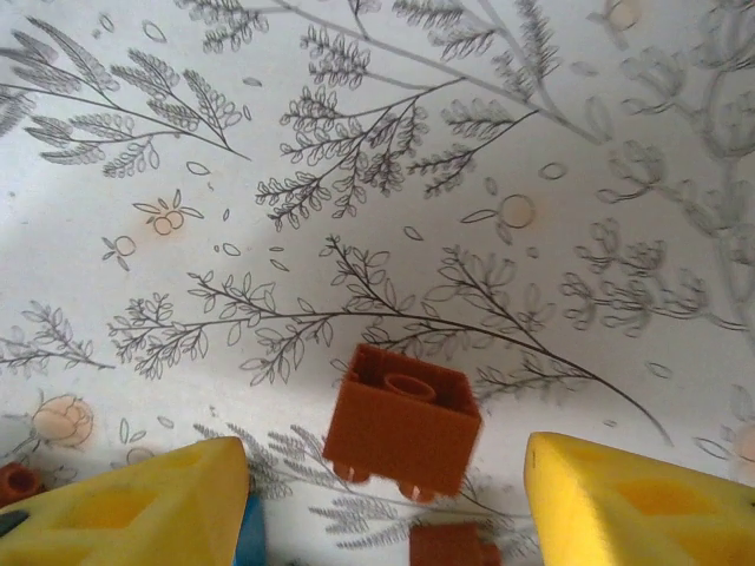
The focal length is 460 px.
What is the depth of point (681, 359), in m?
0.124
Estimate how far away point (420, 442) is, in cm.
9.9
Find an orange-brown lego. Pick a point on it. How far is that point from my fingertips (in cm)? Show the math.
Where the fingertips would meet: at (386, 458), depth ≈ 9.3 cm
Orange-brown lego: at (407, 421), depth ≈ 9.9 cm
Ahead = object depth − fingertip depth = 9.9 − 9.3 = 0.6 cm
Right of the fingertips ≈ 0.5 cm
Down from the fingertips ≈ -0.6 cm
Straight-line distance = √(ahead² + right² + down²) = √(0.6² + 0.5² + (-0.6)²) = 1.0 cm
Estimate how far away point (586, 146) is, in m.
0.119
